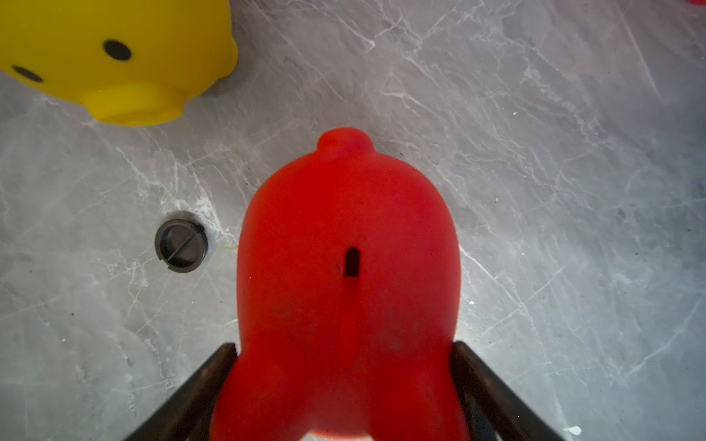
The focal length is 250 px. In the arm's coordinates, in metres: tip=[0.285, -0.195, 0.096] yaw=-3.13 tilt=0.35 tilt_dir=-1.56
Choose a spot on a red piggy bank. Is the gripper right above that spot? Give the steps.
Red piggy bank: pixel (324, 236)
Spot straight below the gripper: (345, 277)
Gap right in the picture ≈ -0.006 m
Gap up in the picture ≈ 0.047 m
Picture right, in the arm's axes = (cos(yaw), sin(yaw)) = (cos(-3.13), sin(-3.13)) = (-1.000, -0.012)
Picture up, in the arm's axes = (-sin(yaw), cos(yaw)) = (0.012, -1.000)
Move = gap right × picture right + gap up × picture up = -0.006 × (-1.000, -0.012) + 0.047 × (0.012, -1.000) = (0.007, -0.047) m
Goal = tip + move = (0.285, -0.195) + (0.007, -0.047) = (0.292, -0.242) m
Distance to move = √(0.007² + (-0.047)²) = 0.048 m
Lined up (within 0.02 m)? 0.048 ≥ 0.02, so no
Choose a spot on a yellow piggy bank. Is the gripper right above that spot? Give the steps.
Yellow piggy bank: pixel (126, 57)
Spot straight below the gripper: (345, 277)
Gap right in the picture ≈ -0.082 m
Gap up in the picture ≈ 0.105 m
Picture right, in the arm's axes = (cos(yaw), sin(yaw)) = (cos(-3.13), sin(-3.13)) = (-1.000, -0.012)
Picture up, in the arm's axes = (-sin(yaw), cos(yaw)) = (0.012, -1.000)
Move = gap right × picture right + gap up × picture up = -0.082 × (-1.000, -0.012) + 0.105 × (0.012, -1.000) = (0.083, -0.104) m
Goal = tip + move = (0.285, -0.195) + (0.083, -0.104) = (0.368, -0.299) m
Distance to move = √(0.083² + (-0.104)²) = 0.133 m
Lined up (within 0.02 m)? 0.133 ≥ 0.02, so no
